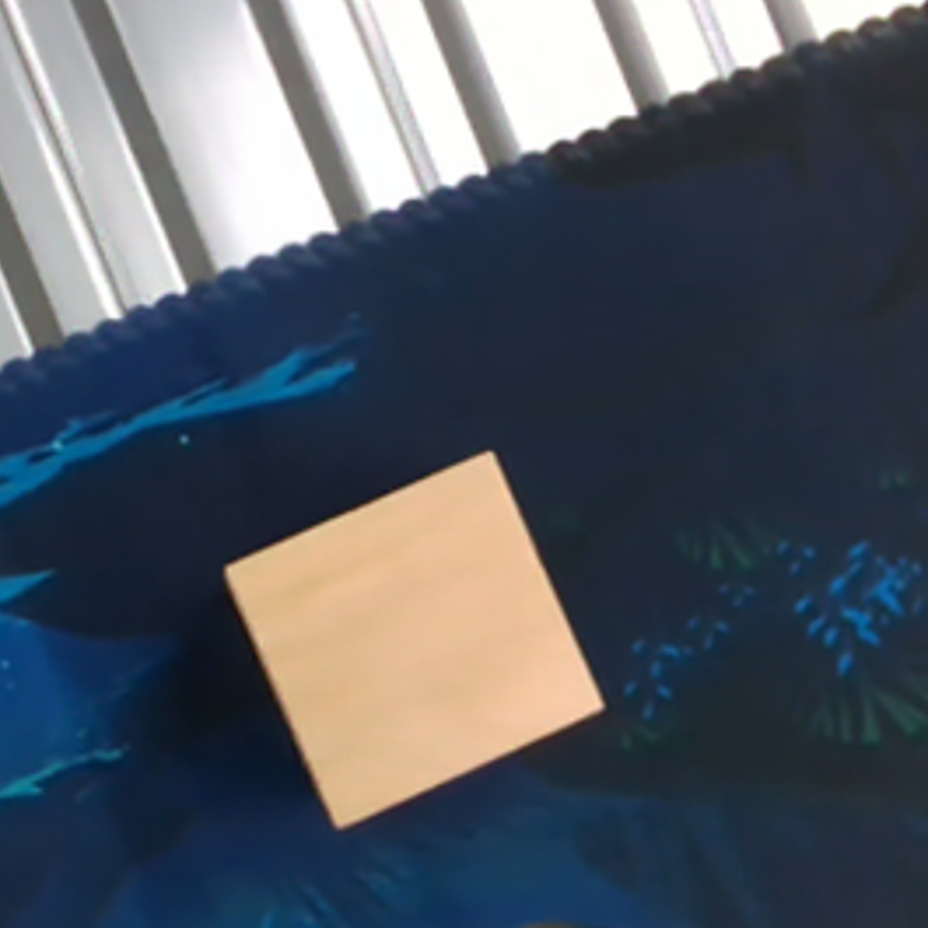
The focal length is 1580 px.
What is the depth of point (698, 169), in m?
0.40
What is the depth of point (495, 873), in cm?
38.4
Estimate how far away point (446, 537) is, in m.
0.33
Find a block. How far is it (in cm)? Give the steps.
Location: (400, 611)
Endpoints: (278, 700), (547, 582)
Span in the image = sqrt((547 - 278)^2 + (700 - 582)^2) = 294 px
Real span: about 6.1 cm
Depth = focal length * real span / span in the image = 1580 * 6.1 / 294 = 32.8 cm
